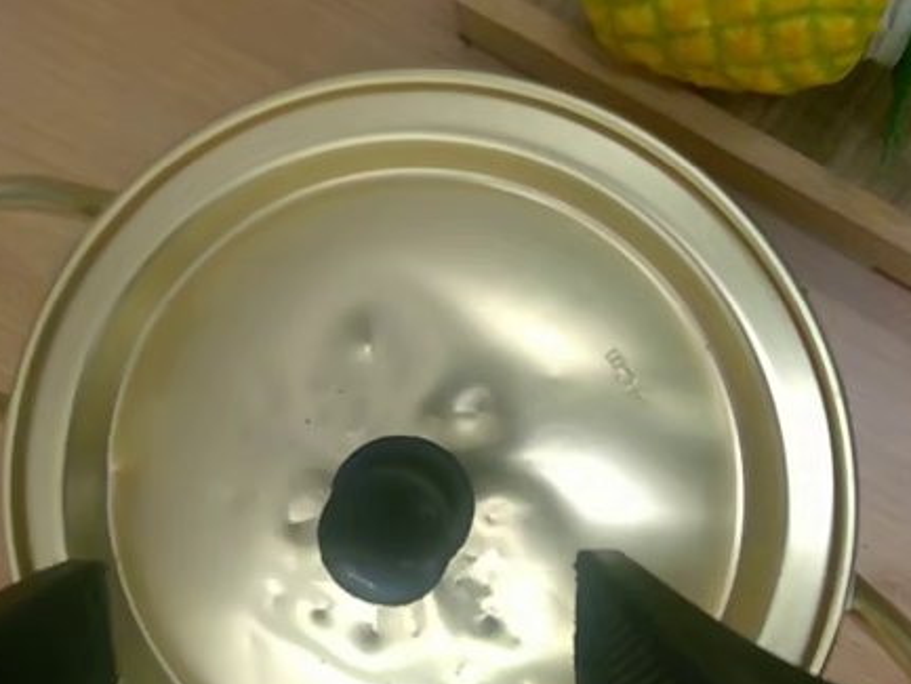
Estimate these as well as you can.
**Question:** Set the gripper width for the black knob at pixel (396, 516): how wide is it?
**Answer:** 25 mm.

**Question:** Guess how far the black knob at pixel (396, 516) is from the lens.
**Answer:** 137 mm.

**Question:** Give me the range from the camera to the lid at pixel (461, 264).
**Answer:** 162 mm.

